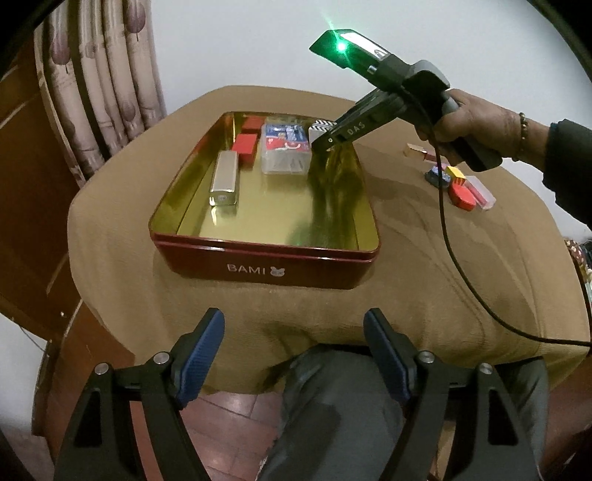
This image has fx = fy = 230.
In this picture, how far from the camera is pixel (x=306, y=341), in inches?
~7.0 inches
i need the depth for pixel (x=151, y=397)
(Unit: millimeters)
~50 millimeters
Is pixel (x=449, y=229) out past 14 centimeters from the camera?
yes
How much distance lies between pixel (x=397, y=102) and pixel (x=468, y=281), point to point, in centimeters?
~18.7 centimeters
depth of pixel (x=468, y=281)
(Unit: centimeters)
~18.7 centimeters
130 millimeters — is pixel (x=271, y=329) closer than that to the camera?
no
